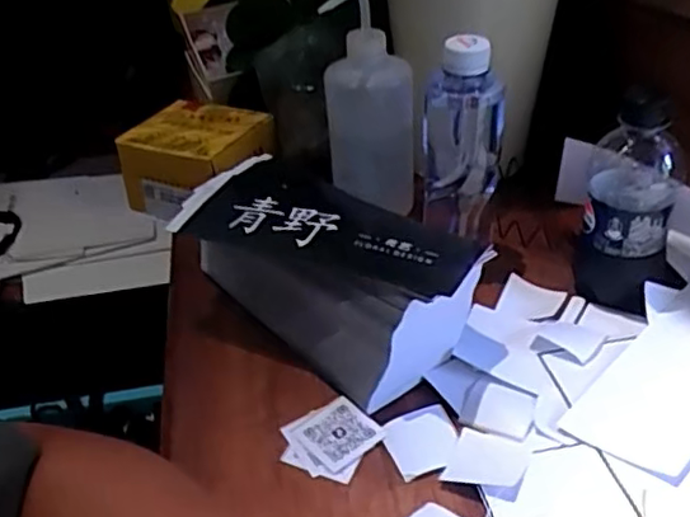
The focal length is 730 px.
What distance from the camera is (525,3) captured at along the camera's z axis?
2.161 feet

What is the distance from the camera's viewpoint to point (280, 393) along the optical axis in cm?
48.8

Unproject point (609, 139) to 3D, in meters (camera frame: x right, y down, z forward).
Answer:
(0.183, -0.083, 0.510)

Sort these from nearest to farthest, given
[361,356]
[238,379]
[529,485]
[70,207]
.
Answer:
[529,485]
[361,356]
[238,379]
[70,207]

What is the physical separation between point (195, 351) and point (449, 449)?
0.671 ft

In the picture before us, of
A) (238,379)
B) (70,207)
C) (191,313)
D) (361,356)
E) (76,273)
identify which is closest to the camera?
(361,356)

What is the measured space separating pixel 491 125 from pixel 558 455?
238mm

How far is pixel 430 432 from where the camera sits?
454 millimetres

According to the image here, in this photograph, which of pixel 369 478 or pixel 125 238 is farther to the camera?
pixel 125 238

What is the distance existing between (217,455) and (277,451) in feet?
0.12

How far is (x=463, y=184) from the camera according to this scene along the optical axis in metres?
0.56

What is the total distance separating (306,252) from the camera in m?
0.48

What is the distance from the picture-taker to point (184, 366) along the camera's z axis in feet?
1.73

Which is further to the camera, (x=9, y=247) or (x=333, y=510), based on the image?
(x=9, y=247)

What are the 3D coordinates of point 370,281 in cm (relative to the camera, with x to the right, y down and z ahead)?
(1.6, 1.4, 44.8)

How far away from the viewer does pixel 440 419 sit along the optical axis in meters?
0.46

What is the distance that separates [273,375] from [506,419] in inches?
6.26

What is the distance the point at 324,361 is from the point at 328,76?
0.777 feet

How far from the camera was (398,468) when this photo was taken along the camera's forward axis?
17.23 inches

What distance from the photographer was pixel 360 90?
56.8 cm

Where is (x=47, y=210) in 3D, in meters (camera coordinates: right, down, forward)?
(-0.477, -0.077, 1.158)

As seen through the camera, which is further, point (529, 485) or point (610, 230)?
point (610, 230)

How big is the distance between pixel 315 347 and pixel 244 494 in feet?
0.35
